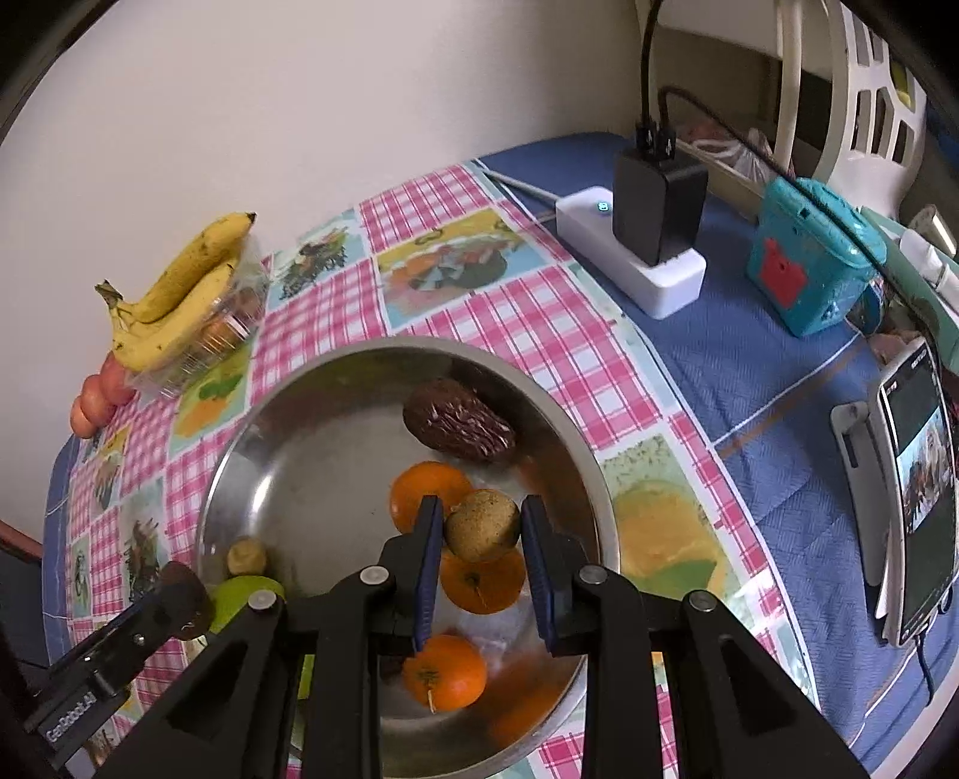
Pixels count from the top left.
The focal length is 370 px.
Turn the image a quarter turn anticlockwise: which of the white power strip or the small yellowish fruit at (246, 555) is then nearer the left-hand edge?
the white power strip
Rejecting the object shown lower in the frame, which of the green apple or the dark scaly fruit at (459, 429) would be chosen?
the dark scaly fruit
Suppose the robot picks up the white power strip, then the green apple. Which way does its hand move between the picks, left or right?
left
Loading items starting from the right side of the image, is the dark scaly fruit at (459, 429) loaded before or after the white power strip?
after
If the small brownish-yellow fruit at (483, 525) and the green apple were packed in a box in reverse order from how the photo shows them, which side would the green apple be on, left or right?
right
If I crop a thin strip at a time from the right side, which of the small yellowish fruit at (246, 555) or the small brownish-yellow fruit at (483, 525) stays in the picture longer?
the small yellowish fruit
